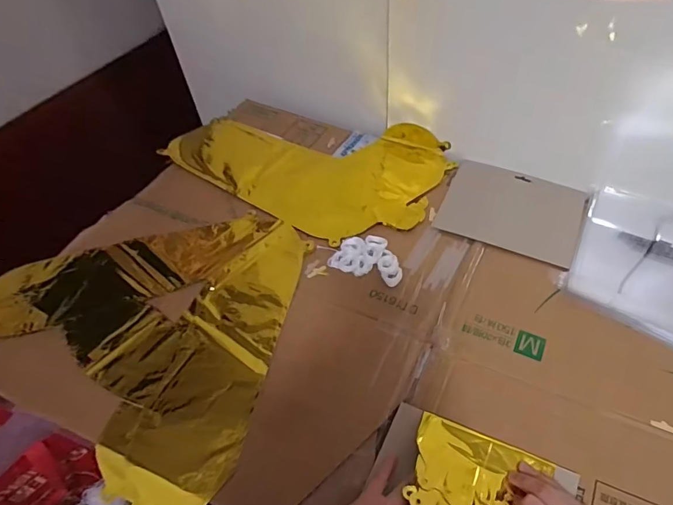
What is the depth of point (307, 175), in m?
0.672
